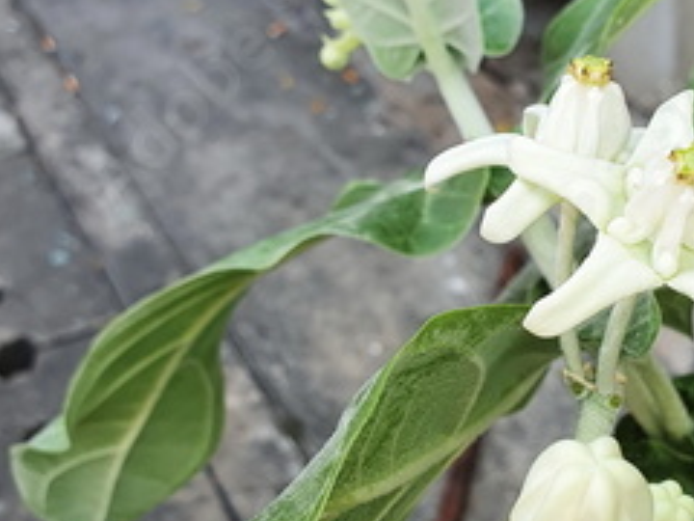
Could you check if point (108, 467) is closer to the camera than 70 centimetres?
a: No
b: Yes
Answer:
b
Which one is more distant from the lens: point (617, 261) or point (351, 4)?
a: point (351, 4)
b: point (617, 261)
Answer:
a
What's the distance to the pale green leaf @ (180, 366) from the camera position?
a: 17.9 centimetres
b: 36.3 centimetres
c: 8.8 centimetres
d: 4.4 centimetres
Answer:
b
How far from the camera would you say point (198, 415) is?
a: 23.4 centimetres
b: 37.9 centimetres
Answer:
b
